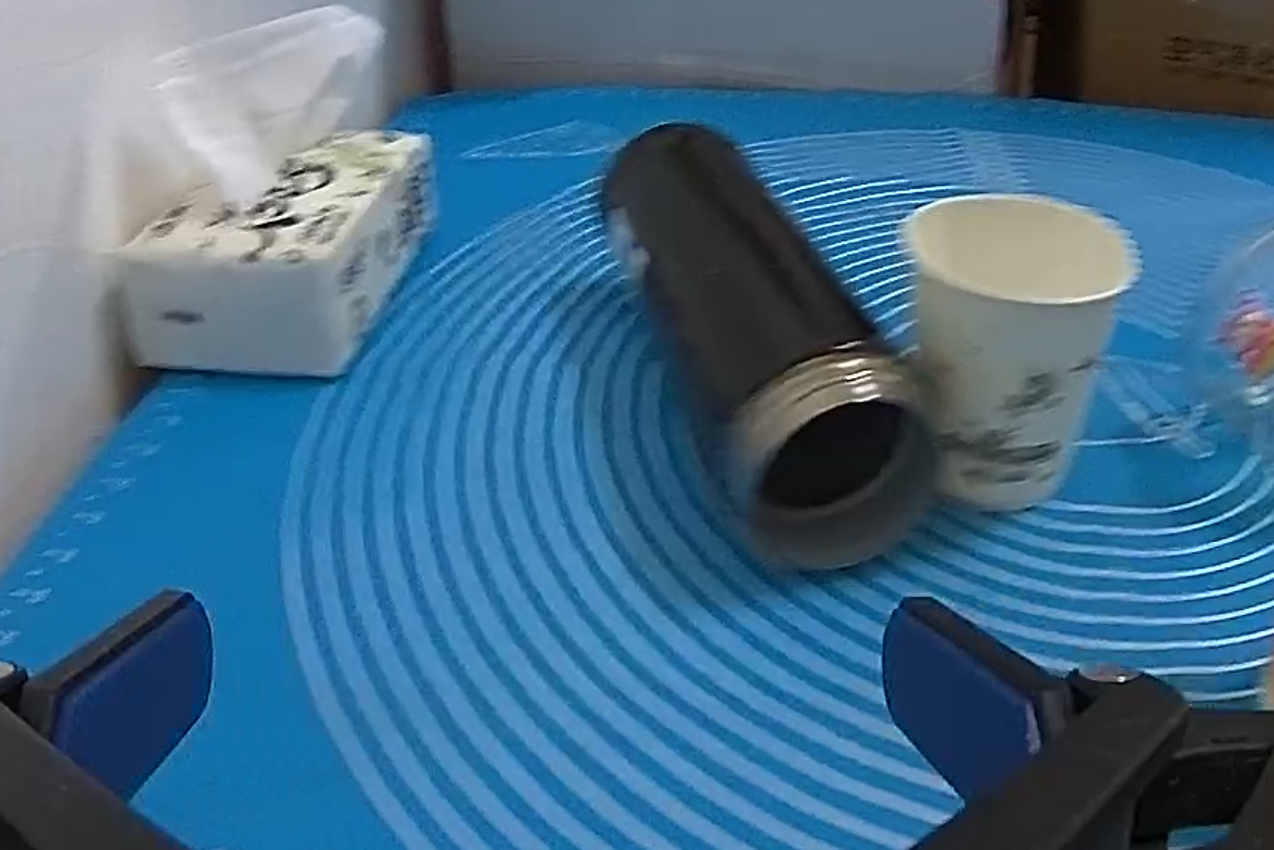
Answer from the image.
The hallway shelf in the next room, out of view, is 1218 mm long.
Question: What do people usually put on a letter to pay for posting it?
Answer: A postage stamp

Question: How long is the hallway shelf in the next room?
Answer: The hallway shelf is 1218 mm long.

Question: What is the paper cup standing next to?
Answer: The paper cup is next to a black flask with no lid on.

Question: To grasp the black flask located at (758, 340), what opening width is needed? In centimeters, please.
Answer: Approx. 5.5 cm.

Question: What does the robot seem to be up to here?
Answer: It seems to be handling or moving objects around on a tabletop mat.

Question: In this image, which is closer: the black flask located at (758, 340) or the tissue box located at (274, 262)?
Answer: The black flask.

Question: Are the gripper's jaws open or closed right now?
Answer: The gripper is open, with its two jaws spread wide apart.

